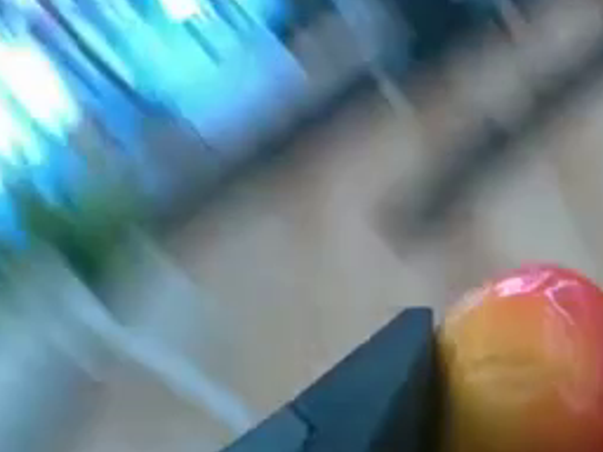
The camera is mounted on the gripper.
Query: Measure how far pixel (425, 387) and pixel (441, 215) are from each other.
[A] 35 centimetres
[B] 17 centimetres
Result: [A] 35 centimetres
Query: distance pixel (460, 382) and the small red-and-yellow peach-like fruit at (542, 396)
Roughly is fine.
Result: 1 centimetre
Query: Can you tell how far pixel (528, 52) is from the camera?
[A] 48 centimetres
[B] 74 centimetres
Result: [A] 48 centimetres
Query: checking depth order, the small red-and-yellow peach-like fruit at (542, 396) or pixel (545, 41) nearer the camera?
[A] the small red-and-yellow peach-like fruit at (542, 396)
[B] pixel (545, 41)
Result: [A] the small red-and-yellow peach-like fruit at (542, 396)
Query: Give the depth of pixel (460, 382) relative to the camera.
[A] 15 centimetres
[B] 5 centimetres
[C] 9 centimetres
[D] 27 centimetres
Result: [C] 9 centimetres
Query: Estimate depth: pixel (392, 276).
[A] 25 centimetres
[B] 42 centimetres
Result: [B] 42 centimetres
